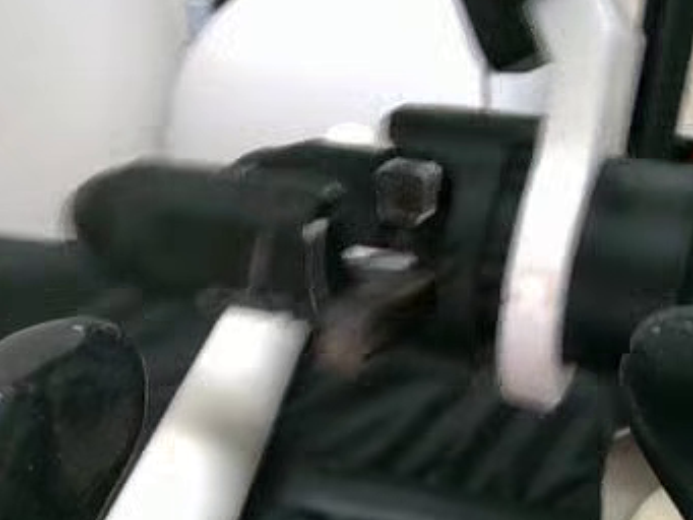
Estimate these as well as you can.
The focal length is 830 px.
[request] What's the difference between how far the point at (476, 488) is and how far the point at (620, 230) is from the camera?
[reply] 9.7 cm
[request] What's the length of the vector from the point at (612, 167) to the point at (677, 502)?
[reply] 7.5 cm
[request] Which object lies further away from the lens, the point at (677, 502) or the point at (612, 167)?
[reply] the point at (612, 167)
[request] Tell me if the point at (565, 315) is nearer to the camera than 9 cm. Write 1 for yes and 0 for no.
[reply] 0
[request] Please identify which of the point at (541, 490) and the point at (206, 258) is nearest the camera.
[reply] the point at (206, 258)
